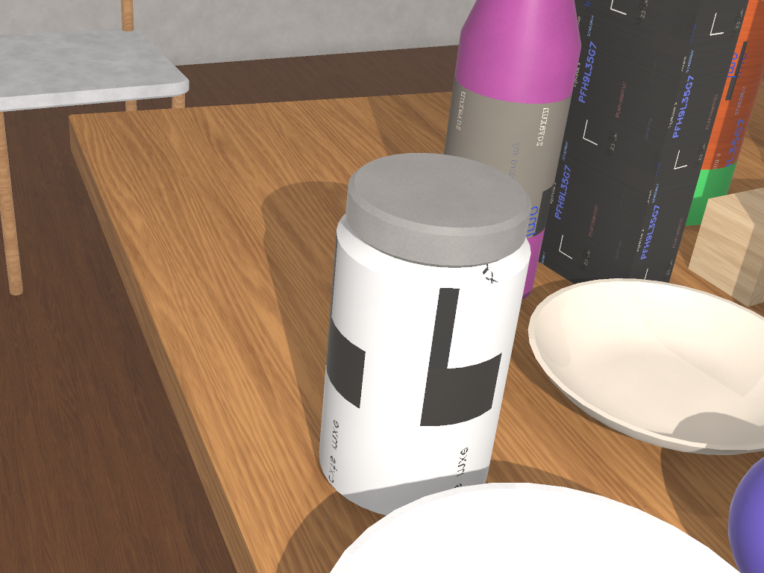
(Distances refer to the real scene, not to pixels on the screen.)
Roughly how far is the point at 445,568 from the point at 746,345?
0.768ft

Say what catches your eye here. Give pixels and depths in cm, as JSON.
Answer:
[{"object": "jar", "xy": [421, 326], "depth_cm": 32.8}]

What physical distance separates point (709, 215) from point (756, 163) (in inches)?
8.44

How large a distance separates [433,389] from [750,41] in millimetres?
359

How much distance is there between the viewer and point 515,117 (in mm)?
470

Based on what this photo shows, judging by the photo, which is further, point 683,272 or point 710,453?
point 683,272

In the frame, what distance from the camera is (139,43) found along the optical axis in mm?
2304

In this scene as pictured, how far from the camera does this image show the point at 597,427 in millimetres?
442

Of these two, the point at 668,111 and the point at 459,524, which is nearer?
the point at 459,524

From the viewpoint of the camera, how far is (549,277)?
0.559 metres

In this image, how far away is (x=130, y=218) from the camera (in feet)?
1.880

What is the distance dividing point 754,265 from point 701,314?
0.199 feet

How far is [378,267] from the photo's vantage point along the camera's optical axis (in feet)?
1.065

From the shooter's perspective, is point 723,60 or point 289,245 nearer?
point 723,60

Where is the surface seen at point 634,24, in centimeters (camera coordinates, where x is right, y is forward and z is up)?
(12.4, 47.7, 12.9)

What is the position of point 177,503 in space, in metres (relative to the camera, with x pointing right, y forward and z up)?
(-0.348, 1.654, -0.370)

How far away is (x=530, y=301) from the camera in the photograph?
533 mm

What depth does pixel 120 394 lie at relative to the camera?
1893 millimetres
